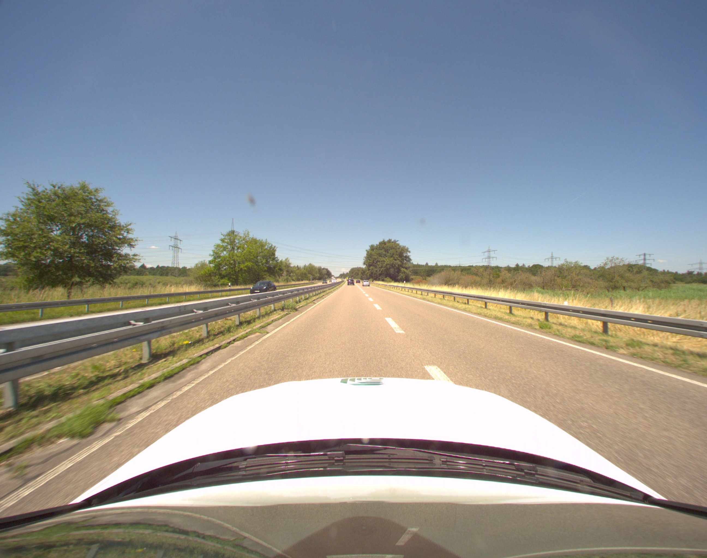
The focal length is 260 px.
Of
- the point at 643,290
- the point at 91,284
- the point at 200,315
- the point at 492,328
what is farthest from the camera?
the point at 643,290

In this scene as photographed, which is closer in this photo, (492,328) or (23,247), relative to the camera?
(492,328)

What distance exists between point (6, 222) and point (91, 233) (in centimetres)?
477

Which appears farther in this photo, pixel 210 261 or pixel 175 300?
pixel 210 261

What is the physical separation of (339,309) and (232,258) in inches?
1768

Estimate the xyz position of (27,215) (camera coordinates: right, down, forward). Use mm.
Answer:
(-25505, -4743, 20358)

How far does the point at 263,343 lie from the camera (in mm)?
6473

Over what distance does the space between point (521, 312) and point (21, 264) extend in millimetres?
34258

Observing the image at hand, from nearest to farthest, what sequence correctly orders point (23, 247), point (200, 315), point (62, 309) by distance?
1. point (200, 315)
2. point (62, 309)
3. point (23, 247)

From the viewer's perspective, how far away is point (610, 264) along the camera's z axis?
46761 millimetres

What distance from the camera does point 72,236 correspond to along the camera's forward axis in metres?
21.1

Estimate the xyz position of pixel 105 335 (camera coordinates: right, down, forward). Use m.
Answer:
(-3.72, 0.85, 3.90)

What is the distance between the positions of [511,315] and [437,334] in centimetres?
468

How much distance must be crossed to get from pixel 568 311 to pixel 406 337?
4.92 metres

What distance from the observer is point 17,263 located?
21804 mm

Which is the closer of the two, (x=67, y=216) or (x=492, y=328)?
(x=492, y=328)

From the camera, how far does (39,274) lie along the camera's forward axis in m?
20.7

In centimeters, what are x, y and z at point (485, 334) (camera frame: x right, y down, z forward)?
(343, 153, 713)

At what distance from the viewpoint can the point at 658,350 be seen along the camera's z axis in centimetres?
512

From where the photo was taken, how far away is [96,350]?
147 inches

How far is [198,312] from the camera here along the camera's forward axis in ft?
24.0

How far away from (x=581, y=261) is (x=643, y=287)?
13.3 meters

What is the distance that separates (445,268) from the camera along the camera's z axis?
5433 centimetres
